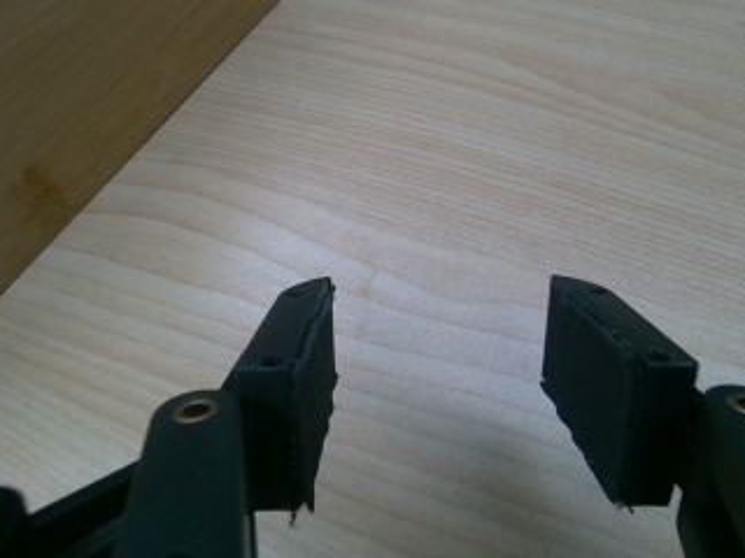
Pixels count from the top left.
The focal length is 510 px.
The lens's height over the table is 5.0 in.
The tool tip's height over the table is 1.2 in.
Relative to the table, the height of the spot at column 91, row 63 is 1.4 in.
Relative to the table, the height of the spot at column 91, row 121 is 0.8 in.
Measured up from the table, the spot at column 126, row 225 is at 0.0 in.
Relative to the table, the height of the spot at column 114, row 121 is 0.6 in.
